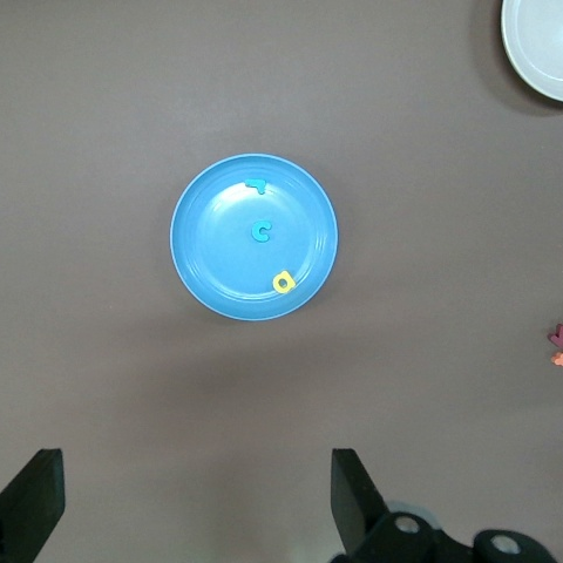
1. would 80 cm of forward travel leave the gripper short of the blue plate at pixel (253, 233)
No
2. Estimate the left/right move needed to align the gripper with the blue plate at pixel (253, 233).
Right 4.1 cm
